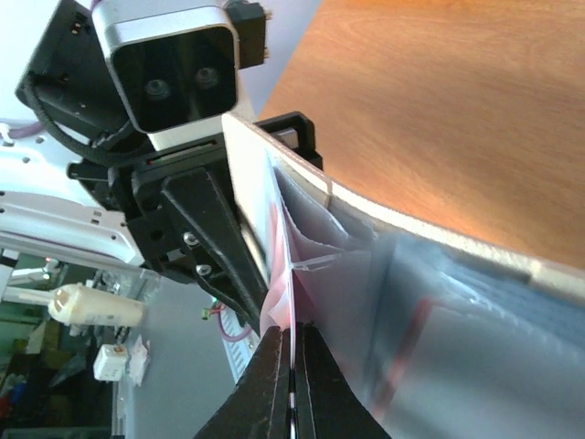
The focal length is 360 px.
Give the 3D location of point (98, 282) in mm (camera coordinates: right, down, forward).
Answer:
(-712, 242, 1326)

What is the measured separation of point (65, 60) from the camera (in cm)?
18.1

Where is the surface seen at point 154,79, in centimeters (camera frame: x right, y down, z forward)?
(-4.6, -4.7, 12.1)

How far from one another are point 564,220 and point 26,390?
622.8cm

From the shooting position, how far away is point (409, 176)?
349 millimetres

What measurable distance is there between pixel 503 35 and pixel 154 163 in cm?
32.2

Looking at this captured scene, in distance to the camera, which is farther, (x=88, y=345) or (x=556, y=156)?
(x=88, y=345)

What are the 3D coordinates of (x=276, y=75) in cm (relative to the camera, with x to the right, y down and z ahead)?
(-2.7, -29.1, 73.8)

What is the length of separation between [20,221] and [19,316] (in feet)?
20.730

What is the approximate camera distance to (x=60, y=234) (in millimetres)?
399

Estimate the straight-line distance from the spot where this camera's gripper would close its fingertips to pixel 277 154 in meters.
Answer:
0.053

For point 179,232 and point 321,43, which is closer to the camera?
point 179,232

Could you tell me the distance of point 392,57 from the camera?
1.388ft

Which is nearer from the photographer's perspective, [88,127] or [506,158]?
[88,127]

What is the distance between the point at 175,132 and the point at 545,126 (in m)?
0.261

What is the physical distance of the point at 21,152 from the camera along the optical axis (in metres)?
0.269

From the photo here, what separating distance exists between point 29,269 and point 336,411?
1513 mm

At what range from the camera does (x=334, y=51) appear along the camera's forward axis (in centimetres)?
53.5

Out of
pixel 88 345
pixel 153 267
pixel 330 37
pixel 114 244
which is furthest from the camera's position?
pixel 88 345

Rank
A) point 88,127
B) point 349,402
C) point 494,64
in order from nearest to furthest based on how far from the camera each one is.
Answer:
point 349,402 < point 88,127 < point 494,64

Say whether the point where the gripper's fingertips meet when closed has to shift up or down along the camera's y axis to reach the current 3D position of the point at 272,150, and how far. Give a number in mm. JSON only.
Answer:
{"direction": "up", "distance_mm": 53}

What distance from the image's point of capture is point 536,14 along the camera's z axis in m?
0.295

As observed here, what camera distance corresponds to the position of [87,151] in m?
0.235

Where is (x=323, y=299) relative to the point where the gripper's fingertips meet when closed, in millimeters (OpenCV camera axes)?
(9, -10, 7)

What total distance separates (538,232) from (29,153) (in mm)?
373

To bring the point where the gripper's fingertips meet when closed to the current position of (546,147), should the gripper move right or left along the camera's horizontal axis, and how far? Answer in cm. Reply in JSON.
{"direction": "right", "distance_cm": 18.4}

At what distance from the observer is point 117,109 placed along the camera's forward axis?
203 millimetres
